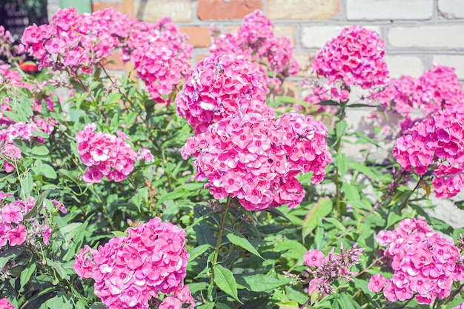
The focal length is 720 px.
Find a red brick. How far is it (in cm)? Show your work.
Position in the image: (197, 35)
Edges: (181, 27), (210, 42)
Size in pixels = √((210 − 181)² + (42 − 27)²) = 33 px
Real size ≈ 8.5 cm
Distance from the camera = focal length × real size ÷ size in pixels = 720 × 8.5 ÷ 33 = 185.5 cm
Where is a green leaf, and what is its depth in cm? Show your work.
Position in the image: (261, 282)
Edges: (237, 282), (290, 281)
Size in pixels = √((290 − 237)² + (282 − 281)²) = 53 px
Real size ≈ 9.0 cm
Distance from the camera = focal length × real size ÷ size in pixels = 720 × 9.0 ÷ 53 = 122.3 cm
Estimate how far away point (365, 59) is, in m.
1.441
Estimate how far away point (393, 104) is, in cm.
168.1
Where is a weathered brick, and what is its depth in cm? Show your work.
Position in the image: (323, 35)
Edges: (301, 38), (378, 27)
Size in pixels = √((378 − 301)² + (38 − 27)²) = 78 px
Real size ≈ 19.2 cm
Distance from the camera = focal length × real size ÷ size in pixels = 720 × 19.2 ÷ 78 = 177.2 cm
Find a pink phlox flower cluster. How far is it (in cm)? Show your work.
Position in the image: (259, 158)
Edges: (184, 158), (329, 153)
Size in pixels = √((329 − 184)² + (158 − 153)²) = 145 px
Real size ≈ 22.4 cm
Distance from the camera = focal length × real size ÷ size in pixels = 720 × 22.4 ÷ 145 = 111.2 cm
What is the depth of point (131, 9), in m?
1.900
